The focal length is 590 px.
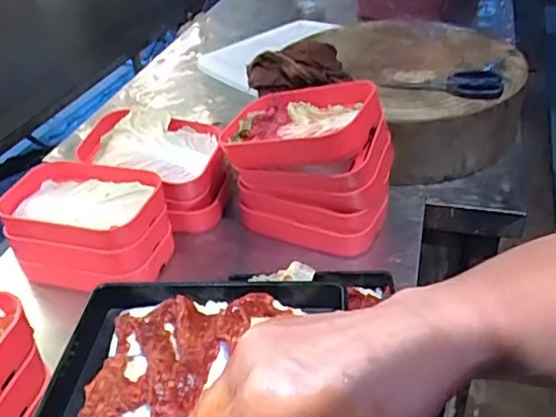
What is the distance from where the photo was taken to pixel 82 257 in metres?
0.668

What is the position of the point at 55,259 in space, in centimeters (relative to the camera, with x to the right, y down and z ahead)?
(-25.9, 5.9, 67.9)

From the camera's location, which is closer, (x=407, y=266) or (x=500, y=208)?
(x=407, y=266)

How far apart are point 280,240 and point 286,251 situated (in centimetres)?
1.6

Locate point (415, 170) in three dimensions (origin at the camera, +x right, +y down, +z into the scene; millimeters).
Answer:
(197, -54, 836)

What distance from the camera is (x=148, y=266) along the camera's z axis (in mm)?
701

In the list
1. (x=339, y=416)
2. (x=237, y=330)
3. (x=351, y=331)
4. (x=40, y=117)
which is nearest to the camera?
(x=339, y=416)

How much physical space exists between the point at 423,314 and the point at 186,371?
181mm

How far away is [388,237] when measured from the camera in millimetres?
730

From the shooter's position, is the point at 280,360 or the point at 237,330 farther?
the point at 237,330

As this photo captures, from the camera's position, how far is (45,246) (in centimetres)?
67.2

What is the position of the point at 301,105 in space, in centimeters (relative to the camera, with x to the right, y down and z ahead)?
(2.9, -12.6, 71.6)

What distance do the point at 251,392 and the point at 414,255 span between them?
0.533 m

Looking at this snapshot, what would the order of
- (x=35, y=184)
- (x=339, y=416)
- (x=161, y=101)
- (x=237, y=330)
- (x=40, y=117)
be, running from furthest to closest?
(x=40, y=117)
(x=161, y=101)
(x=35, y=184)
(x=237, y=330)
(x=339, y=416)

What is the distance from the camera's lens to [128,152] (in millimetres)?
769

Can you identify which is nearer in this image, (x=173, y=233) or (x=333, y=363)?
(x=333, y=363)

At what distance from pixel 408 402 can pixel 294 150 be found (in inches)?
17.26

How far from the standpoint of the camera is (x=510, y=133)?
88.7cm

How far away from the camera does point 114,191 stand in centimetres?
71.2

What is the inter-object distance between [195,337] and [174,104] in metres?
0.764

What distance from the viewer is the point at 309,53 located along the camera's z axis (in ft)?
2.807

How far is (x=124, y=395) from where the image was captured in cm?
36.2

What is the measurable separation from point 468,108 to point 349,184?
0.852ft
